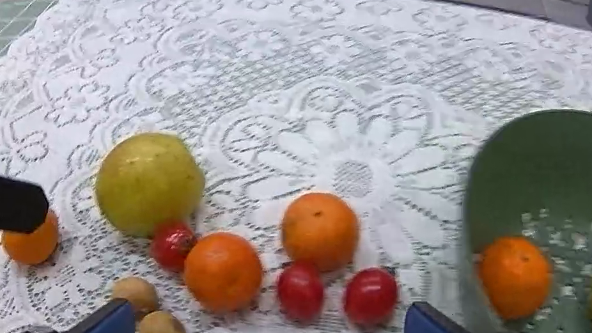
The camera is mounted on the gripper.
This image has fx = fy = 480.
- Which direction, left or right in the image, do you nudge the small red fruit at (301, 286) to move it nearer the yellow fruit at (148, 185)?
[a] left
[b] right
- a
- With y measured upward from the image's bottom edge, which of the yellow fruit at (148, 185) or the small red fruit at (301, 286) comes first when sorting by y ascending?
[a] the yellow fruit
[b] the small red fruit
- b
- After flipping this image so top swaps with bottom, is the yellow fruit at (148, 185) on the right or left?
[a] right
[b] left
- b
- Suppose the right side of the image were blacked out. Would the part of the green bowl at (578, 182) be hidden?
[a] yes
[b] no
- a
